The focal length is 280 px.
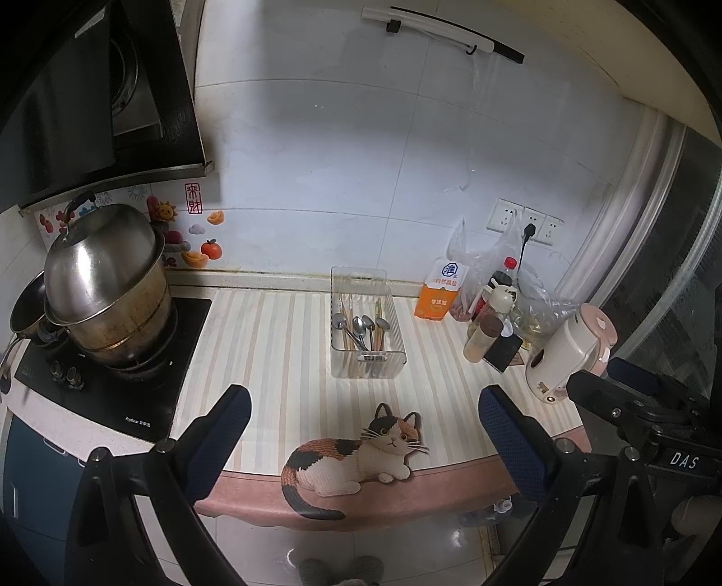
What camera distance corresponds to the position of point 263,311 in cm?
66.8

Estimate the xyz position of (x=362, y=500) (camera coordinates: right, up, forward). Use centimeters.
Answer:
(-0.2, -33.2, 39.8)

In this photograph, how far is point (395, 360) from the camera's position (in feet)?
1.797

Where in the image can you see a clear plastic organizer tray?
(368, 360)

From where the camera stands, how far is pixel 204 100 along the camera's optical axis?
1.232ft

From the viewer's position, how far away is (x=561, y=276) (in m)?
0.761

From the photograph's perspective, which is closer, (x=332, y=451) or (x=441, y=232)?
(x=332, y=451)

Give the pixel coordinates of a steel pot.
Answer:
(105, 288)

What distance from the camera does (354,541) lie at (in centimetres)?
38.1

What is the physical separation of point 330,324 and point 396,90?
55.9 cm

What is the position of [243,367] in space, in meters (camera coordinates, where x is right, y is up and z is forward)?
(-0.261, -0.125, 0.553)

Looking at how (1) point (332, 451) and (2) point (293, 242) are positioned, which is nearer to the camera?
(1) point (332, 451)

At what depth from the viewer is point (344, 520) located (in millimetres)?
373

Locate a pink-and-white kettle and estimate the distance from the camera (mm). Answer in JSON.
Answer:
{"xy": [571, 352], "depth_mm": 500}

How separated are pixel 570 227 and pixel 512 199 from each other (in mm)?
251

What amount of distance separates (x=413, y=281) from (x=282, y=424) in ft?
1.628

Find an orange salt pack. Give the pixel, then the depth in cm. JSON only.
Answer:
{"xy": [439, 290], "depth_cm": 68.4}

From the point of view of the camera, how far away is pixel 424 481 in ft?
1.440

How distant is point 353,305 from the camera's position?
732 millimetres

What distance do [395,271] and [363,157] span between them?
0.313m
